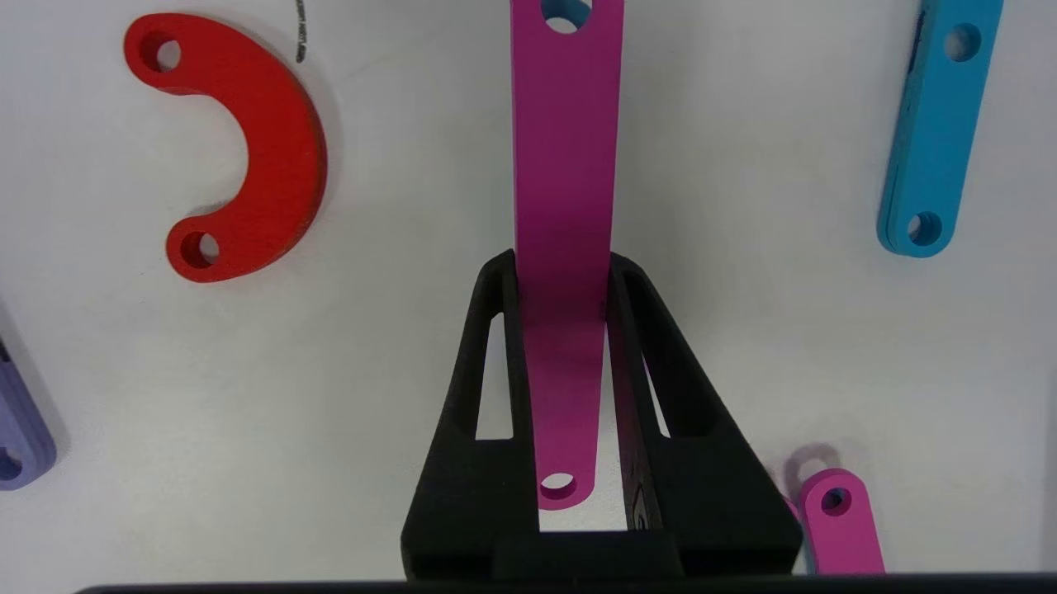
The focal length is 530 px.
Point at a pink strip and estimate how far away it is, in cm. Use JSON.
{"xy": [566, 157], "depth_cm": 10.6}
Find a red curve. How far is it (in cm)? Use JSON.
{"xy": [261, 157], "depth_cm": 14.1}
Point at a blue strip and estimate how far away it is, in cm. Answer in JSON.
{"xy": [942, 133], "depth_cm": 15.0}
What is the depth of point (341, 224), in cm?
15.2
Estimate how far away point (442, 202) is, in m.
0.152
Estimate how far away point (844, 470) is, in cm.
16.0
